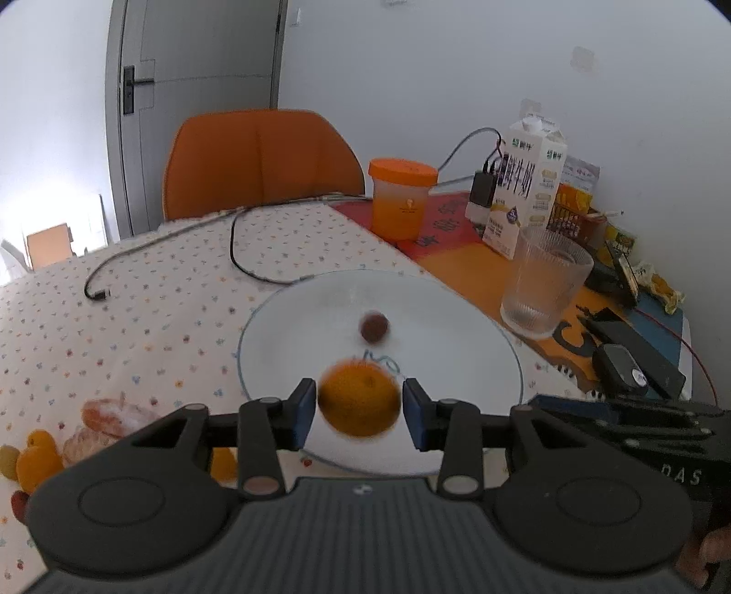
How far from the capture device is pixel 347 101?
1.12m

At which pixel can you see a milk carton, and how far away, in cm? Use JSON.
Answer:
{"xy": [526, 188], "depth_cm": 42.2}

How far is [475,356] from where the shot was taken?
26.2cm

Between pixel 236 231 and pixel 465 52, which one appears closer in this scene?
pixel 236 231

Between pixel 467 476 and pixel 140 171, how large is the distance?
67.55 inches

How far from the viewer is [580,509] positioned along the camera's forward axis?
4.4 cm

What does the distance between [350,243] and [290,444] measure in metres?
0.38

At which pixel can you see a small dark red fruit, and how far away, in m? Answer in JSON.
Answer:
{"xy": [375, 326], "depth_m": 0.277}

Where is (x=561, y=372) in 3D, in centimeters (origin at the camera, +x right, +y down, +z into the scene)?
(19.7, 6.6, 29.1)

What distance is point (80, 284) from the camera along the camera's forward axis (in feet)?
1.03

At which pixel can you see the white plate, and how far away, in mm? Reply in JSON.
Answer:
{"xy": [434, 311], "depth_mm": 302}

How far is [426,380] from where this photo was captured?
25.8cm

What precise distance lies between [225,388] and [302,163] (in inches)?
25.47

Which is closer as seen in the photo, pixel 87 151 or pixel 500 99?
pixel 500 99

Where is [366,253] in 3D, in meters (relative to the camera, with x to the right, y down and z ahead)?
(0.006, -0.065, 0.431)

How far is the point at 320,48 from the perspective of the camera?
1126mm

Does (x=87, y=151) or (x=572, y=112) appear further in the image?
(x=87, y=151)

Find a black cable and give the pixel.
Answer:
(232, 245)

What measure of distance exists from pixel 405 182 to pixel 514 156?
17.2 centimetres

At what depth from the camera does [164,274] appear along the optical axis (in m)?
0.35

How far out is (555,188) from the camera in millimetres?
433

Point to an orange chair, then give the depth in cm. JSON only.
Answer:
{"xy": [261, 160], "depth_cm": 71.0}

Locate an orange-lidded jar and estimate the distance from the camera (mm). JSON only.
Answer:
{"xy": [401, 199], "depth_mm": 455}
